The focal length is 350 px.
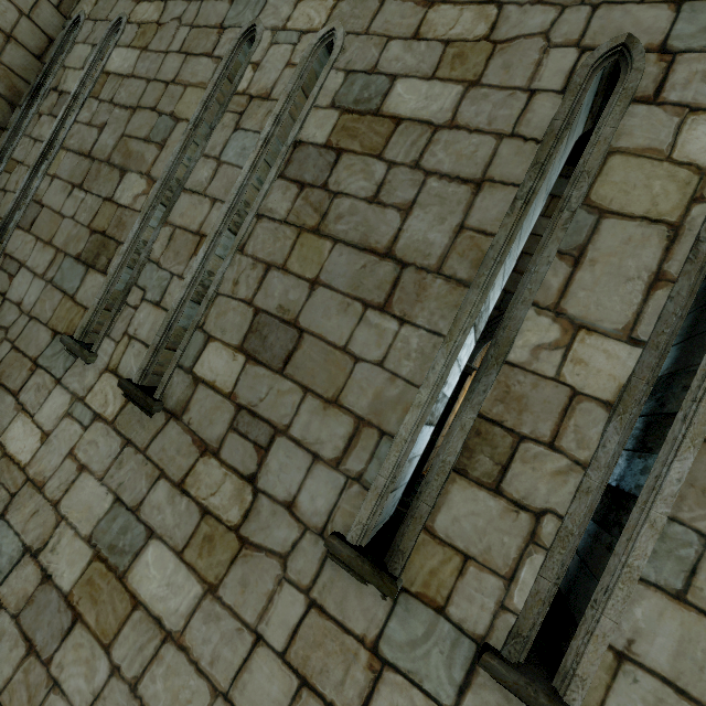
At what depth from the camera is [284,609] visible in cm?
214

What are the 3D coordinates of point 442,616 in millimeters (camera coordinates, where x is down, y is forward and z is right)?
(1432, 1922, 489)

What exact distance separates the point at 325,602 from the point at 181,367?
2025 millimetres

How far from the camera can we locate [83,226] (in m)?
3.76

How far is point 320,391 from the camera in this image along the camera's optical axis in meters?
2.44

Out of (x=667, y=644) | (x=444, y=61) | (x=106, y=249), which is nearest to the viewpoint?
(x=667, y=644)

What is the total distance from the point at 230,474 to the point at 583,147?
6561 millimetres

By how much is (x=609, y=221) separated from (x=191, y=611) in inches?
138

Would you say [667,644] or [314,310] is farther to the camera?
[314,310]

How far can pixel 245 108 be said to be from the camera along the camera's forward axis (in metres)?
3.29

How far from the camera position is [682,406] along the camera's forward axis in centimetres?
178

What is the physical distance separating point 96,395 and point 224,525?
1749 millimetres

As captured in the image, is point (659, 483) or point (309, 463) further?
point (309, 463)

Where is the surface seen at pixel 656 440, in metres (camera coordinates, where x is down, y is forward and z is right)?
(0.46, 1.86, 1.60)

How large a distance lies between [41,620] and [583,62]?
5.27 m

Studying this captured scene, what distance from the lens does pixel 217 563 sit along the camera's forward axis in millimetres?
2328

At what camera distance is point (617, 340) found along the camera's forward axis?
1.91 metres

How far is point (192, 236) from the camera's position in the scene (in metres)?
3.17

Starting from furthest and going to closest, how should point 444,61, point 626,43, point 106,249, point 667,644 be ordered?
1. point 106,249
2. point 444,61
3. point 626,43
4. point 667,644

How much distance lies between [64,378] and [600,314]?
4.29 meters

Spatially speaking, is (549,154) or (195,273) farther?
(195,273)

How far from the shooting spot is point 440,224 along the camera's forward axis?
2389mm

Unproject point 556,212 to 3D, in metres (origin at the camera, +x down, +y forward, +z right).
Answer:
(-0.87, 2.18, 1.26)
